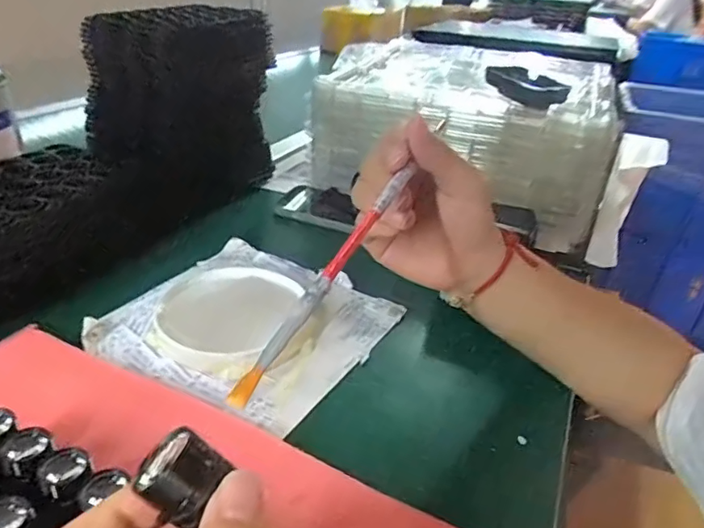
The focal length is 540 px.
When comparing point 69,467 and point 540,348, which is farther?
point 540,348

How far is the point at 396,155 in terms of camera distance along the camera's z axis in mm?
274

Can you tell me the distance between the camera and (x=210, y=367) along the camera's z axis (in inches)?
14.94

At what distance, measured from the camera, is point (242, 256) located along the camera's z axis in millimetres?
528

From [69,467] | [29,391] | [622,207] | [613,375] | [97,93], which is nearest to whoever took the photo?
[69,467]

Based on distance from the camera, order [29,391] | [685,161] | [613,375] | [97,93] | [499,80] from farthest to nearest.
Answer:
[685,161]
[499,80]
[97,93]
[613,375]
[29,391]

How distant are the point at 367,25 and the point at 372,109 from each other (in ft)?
3.907

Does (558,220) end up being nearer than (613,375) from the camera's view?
No

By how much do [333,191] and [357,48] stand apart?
3.296ft

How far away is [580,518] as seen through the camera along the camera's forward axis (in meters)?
0.757

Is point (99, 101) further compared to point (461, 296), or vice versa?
point (99, 101)

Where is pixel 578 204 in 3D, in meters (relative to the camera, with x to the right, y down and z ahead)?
(0.241, -0.063, 0.571)

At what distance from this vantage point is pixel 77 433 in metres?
0.327

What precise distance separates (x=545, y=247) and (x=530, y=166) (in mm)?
91

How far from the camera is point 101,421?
0.335 m

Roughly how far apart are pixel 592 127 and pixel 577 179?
0.175ft

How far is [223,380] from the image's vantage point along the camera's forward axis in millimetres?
376

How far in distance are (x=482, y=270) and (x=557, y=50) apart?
4.056ft

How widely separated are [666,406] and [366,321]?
0.224 meters

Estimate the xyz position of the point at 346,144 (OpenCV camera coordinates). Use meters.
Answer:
(-0.006, -0.143, 0.639)

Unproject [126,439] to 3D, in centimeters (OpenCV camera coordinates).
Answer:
(-13.7, 10.7, 32.6)

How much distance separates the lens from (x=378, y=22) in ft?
5.434

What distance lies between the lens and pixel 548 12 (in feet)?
6.663
